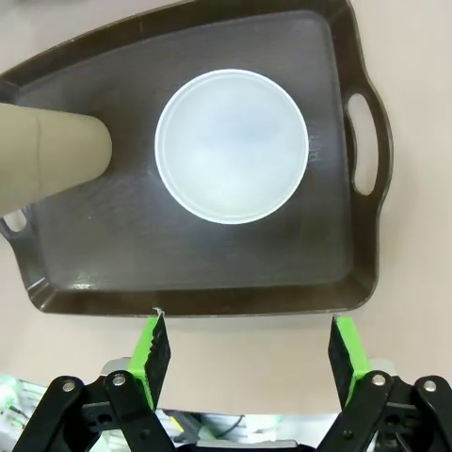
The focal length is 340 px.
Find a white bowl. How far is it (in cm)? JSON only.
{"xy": [233, 140], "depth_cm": 29.0}
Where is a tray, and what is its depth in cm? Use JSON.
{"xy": [109, 247], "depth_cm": 34.5}
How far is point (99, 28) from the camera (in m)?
0.260
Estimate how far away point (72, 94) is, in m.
0.305
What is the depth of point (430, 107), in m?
0.259
